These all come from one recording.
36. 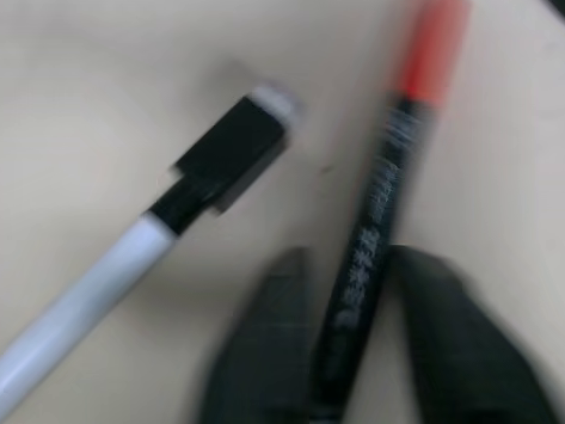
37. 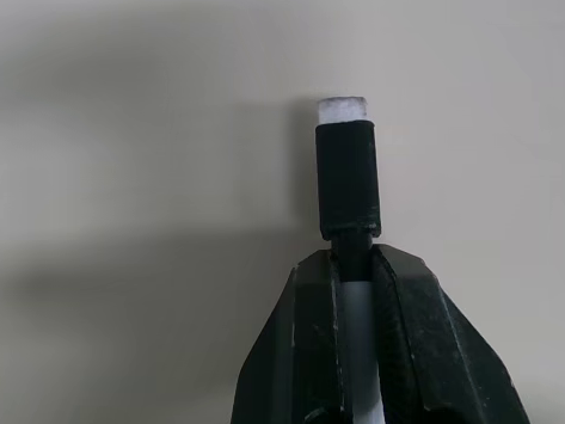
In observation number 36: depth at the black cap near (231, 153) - 101 millimeters
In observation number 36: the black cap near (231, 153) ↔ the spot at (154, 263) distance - 28 millimeters
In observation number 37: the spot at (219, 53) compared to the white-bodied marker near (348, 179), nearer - The white-bodied marker near (348, 179)
